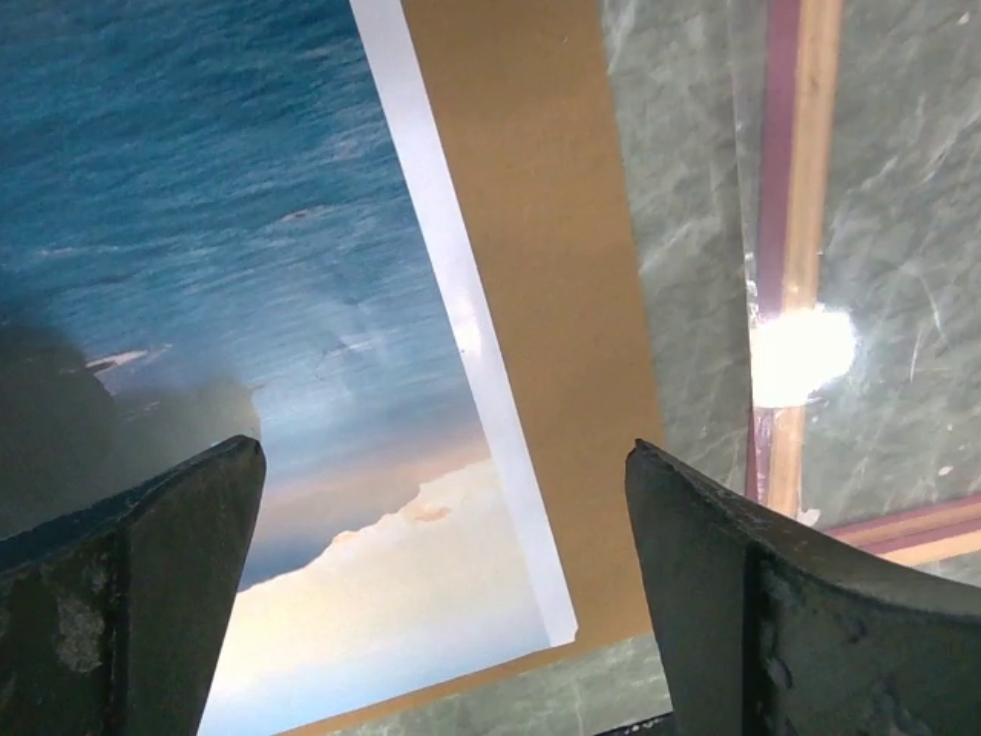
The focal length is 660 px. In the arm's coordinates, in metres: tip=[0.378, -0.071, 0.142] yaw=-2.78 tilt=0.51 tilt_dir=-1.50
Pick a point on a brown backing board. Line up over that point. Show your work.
Brown backing board: at (511, 54)
Spot straight below the gripper: (404, 292)
Error right in the image ~ 0.039 m
Error up in the image ~ 0.087 m
Image right, in the arm's axes = (cos(yaw), sin(yaw)) = (cos(-2.78), sin(-2.78)) = (-0.935, -0.354)
Image up, in the arm's axes = (-sin(yaw), cos(yaw)) = (0.354, -0.935)
Move = error right * image right + error up * image up = 0.039 * (-0.935, -0.354) + 0.087 * (0.354, -0.935) = (-0.006, -0.095) m
Target = tip + move = (0.378, -0.071) + (-0.006, -0.095) = (0.372, -0.166) m
Distance to move = sqrt((-0.006)**2 + (-0.095)**2) = 0.095 m
Lined up before the move (within 0.02 m)? 0.095 >= 0.02, so no
